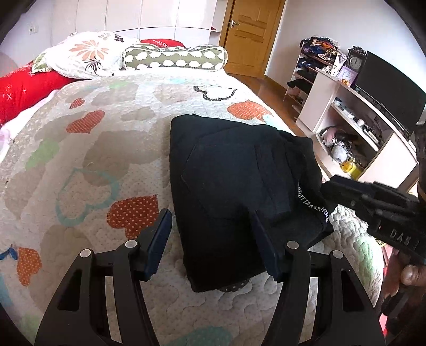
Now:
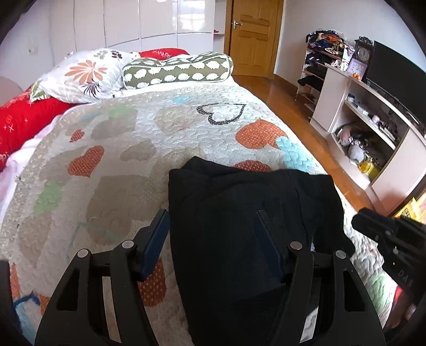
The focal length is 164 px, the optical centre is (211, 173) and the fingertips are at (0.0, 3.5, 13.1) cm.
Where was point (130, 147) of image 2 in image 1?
[130, 111]
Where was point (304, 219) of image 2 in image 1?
[289, 161]
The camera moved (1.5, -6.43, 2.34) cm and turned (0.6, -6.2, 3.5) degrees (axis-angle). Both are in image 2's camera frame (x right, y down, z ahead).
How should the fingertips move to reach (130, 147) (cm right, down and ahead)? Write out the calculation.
In image 1: (130, 111)
Lens distortion: too large to triangulate
Estimated depth ~ 28.3 cm
Right of the camera ~ -15.4 cm
Down from the camera ~ -5.0 cm
From the fingertips = (right, down, depth) - fingertips = (-15.4, -5.0, 28.3) - (0.0, 3.5, 13.1) = (-15.4, -8.5, 15.2) cm
Would the fingertips close on that exact spot? no
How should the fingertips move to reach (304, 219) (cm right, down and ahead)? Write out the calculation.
In image 1: (289, 161)
Lens distortion: too large to triangulate
Estimated depth ~ 14.4 cm
Right of the camera ~ 9.6 cm
Down from the camera ~ 4.6 cm
From the fingertips = (right, down, depth) - fingertips = (9.6, 4.6, 14.4) - (0.0, 3.5, 13.1) = (9.6, 1.1, 1.3) cm
Would the fingertips close on that exact spot? no
